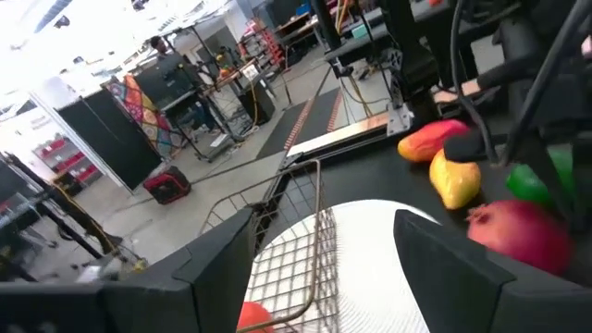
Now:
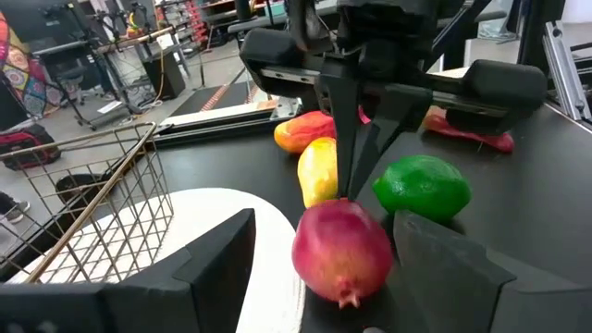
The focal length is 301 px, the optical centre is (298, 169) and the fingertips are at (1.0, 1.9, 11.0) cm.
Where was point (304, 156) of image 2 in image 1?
[435, 165]
